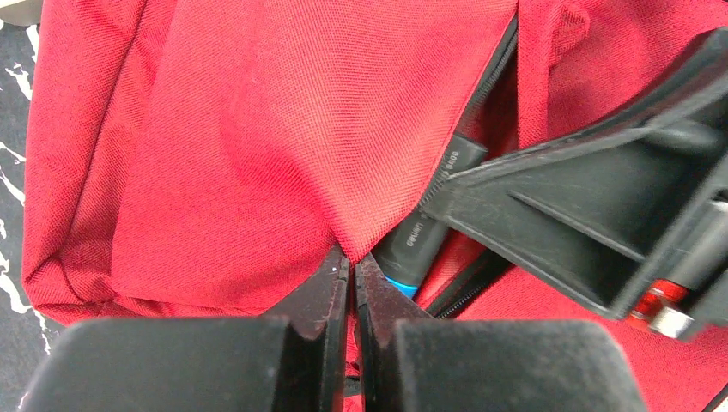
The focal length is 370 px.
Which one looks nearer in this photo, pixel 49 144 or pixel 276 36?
pixel 276 36

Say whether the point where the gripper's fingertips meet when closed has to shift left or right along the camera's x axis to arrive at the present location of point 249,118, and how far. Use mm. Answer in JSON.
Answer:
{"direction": "left", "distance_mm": 43}

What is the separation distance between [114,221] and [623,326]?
29.4 centimetres

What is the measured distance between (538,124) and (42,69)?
23.4 cm

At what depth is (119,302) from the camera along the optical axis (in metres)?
0.205

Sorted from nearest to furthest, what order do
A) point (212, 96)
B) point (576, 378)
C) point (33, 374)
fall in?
point (576, 378)
point (212, 96)
point (33, 374)

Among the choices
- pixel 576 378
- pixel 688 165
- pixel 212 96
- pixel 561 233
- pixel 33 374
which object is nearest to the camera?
pixel 576 378

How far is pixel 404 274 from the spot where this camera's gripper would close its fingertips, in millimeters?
31

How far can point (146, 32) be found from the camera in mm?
192

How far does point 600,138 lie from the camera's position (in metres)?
0.121

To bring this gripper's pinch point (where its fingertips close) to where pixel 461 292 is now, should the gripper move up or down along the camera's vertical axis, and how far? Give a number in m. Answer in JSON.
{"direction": "down", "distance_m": 0.023}

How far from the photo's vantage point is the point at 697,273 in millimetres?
114

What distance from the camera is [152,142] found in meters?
0.177

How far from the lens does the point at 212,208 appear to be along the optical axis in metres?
0.169

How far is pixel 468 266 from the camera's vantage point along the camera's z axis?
18.3 cm

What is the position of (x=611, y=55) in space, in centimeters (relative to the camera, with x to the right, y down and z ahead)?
(13.4, -8.1, 19.3)

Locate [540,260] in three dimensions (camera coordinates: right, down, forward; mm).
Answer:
(71, 20, 142)

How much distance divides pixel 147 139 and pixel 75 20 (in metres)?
0.067

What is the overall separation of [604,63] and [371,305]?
0.640 feet

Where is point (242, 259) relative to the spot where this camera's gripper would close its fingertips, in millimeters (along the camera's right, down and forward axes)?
(-49, 5, 17)

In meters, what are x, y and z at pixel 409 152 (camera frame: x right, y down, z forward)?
(0.019, -0.021, 0.136)

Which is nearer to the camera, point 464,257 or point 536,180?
point 536,180

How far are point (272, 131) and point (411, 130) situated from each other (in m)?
0.054

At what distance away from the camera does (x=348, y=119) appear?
139 millimetres

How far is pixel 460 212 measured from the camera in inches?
5.99

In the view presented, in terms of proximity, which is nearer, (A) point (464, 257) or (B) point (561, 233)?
(B) point (561, 233)

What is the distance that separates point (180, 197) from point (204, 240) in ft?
0.078
